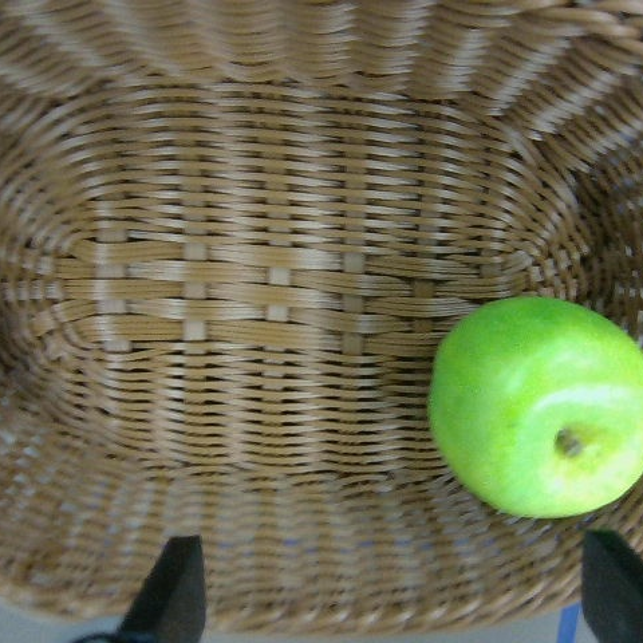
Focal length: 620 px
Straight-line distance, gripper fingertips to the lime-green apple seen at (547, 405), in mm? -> My estimate: 81 millimeters.
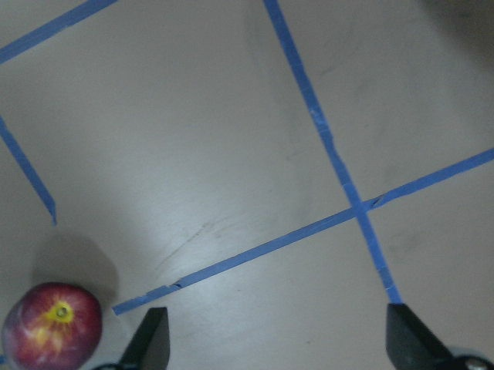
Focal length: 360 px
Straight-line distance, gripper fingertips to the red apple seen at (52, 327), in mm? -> My estimate: 211 millimeters.
